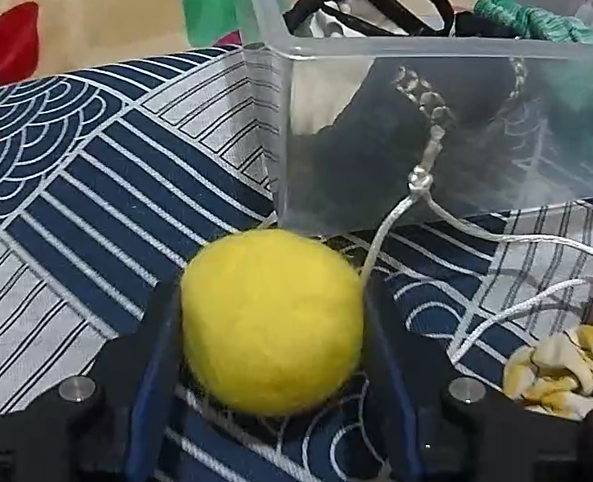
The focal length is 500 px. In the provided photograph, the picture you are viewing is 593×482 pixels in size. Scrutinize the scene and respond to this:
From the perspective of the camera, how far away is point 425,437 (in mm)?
75

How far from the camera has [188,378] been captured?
5.34 inches

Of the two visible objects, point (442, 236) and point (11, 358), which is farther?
point (442, 236)

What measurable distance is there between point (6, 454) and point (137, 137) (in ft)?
0.447

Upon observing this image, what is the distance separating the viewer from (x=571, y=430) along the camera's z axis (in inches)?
2.92

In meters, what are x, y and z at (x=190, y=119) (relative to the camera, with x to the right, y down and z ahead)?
(-0.042, -0.048, 0.188)

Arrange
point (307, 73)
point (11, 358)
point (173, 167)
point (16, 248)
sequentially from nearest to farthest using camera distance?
point (307, 73) → point (11, 358) → point (16, 248) → point (173, 167)

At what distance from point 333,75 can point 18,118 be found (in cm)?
14.4

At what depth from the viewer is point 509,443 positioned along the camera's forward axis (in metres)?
0.068

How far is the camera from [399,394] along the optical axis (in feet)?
0.276

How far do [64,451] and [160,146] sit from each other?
133mm

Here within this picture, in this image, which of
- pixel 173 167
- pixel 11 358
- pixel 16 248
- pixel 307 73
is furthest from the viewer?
pixel 173 167

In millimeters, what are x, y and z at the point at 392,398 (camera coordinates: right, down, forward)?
(18, 29, 87)

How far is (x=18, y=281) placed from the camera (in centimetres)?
14.3

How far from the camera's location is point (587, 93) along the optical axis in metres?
0.128

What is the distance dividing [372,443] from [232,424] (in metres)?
0.039

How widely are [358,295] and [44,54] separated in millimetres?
424

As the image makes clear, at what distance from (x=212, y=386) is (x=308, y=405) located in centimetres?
2.3

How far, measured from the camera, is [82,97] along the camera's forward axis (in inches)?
7.38

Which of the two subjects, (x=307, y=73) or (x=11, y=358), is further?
(x=11, y=358)

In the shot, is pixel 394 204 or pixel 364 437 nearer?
pixel 364 437

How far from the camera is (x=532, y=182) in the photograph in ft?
0.536

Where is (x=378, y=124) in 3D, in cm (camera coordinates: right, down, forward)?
(2.1, -3.0, 12.5)
